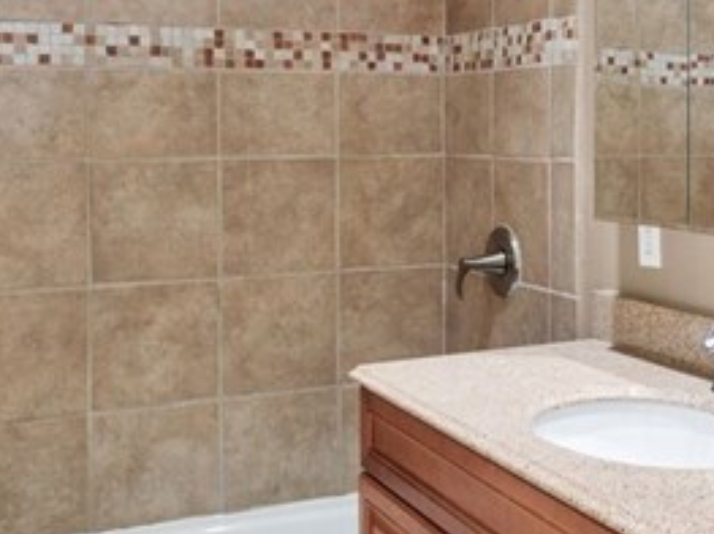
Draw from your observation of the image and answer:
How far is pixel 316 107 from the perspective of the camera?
10.1ft

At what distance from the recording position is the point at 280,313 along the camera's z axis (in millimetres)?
3121

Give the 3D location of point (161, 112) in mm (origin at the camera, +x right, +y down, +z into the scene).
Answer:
(-490, -399, 2967)

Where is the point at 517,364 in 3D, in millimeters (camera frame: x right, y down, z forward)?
(321, 196, 2243)

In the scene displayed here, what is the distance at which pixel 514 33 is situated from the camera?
2747 millimetres

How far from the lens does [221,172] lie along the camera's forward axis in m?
3.03

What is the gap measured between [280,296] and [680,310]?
1240mm

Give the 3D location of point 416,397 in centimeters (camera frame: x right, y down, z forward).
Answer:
(11, 23, 199)

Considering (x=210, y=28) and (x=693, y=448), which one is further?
(x=210, y=28)

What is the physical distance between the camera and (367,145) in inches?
124

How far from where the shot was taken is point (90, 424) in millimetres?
2998

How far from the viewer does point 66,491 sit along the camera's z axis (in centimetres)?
300

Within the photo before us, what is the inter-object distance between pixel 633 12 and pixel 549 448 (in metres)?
1.03

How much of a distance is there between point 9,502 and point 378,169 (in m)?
1.24

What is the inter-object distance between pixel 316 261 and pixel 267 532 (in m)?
0.72

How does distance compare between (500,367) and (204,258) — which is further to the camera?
(204,258)

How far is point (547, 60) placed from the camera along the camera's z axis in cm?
259

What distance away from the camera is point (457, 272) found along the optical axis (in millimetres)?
3051

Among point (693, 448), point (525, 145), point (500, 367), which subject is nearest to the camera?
point (693, 448)

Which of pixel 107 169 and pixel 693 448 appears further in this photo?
pixel 107 169

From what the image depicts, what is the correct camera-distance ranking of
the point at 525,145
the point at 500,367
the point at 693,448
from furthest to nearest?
the point at 525,145, the point at 500,367, the point at 693,448

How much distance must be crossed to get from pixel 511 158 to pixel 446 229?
1.53 feet

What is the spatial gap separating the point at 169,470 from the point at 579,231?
127cm
